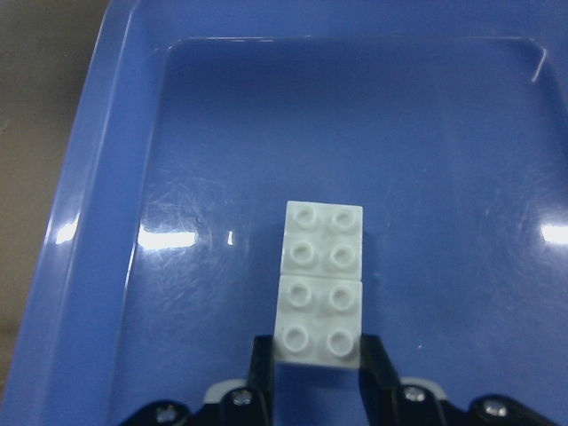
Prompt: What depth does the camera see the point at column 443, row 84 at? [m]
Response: 0.225

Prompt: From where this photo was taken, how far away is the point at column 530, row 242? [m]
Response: 0.185

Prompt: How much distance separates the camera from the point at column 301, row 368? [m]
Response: 0.165

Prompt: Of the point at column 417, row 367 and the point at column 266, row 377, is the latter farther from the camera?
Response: no

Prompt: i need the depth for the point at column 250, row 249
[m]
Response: 0.186

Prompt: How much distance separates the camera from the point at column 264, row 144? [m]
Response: 0.210

